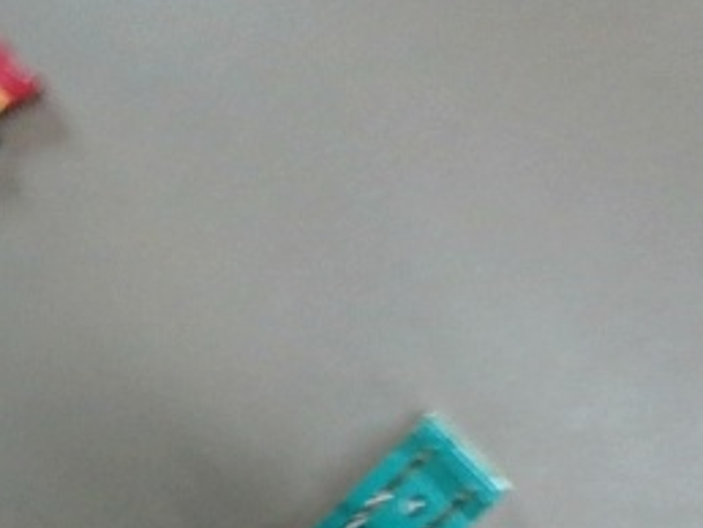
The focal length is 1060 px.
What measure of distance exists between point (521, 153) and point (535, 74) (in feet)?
0.116

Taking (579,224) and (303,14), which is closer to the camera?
(579,224)

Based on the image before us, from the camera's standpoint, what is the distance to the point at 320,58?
1.550 feet

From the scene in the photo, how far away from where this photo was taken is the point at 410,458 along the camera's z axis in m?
0.392

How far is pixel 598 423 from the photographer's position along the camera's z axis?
0.429 metres

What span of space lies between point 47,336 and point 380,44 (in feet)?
0.626

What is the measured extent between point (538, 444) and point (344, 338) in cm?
9.3

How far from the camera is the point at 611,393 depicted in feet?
1.413

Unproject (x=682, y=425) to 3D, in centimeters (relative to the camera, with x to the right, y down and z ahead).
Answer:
(13.8, 6.7, 42.5)

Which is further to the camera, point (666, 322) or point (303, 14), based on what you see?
point (303, 14)

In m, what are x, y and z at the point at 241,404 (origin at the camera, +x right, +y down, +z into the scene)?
(-0.046, 0.060, 0.448)

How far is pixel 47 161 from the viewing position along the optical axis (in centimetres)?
47.9

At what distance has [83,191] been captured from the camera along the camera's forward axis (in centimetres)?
47.4

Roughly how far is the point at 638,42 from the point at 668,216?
7.8 cm

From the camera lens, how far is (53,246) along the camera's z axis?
0.471 metres

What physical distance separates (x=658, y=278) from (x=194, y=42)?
0.741ft

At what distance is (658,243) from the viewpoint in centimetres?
44.0

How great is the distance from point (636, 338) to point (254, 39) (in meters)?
0.210

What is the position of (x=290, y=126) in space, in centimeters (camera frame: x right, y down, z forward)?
(-2.5, -5.8, 46.8)

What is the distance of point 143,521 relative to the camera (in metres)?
0.444
